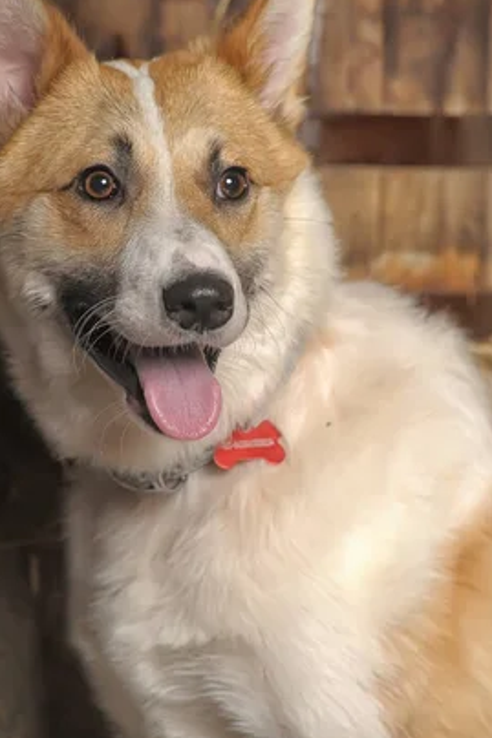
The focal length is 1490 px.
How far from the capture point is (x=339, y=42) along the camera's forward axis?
7.89ft

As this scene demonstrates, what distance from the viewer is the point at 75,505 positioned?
203 cm

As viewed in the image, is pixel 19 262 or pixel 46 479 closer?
pixel 19 262

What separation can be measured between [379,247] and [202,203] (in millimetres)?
732

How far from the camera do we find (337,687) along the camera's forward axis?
171cm

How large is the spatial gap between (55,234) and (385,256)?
810 millimetres

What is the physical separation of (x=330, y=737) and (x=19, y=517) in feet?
2.62

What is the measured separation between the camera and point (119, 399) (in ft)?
6.13

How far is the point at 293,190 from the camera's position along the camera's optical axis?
6.31 ft

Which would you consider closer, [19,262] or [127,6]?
[19,262]

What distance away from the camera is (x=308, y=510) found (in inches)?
71.0

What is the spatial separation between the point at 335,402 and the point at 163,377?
0.25 meters

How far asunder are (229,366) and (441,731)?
503 mm

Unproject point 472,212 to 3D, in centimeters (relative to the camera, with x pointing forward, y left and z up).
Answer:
(253, -38, 26)

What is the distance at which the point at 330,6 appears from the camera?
2.39 m

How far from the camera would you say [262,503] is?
6.00 feet

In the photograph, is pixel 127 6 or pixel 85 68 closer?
pixel 85 68

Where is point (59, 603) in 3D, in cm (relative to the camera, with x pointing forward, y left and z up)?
(234, 29, -37)

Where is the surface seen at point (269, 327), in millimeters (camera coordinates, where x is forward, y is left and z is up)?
(1856, -30, 51)

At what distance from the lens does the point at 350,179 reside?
244 cm

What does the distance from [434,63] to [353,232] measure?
1.02 feet
